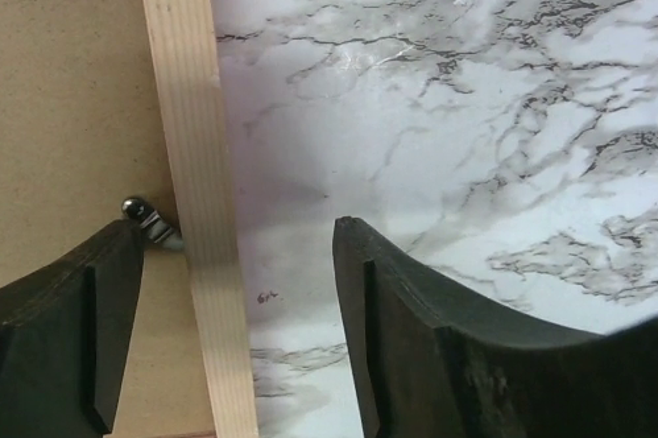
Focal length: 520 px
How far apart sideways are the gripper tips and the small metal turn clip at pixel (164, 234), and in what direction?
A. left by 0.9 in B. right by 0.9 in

A

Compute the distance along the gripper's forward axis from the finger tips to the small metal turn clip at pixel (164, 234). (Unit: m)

0.005 m

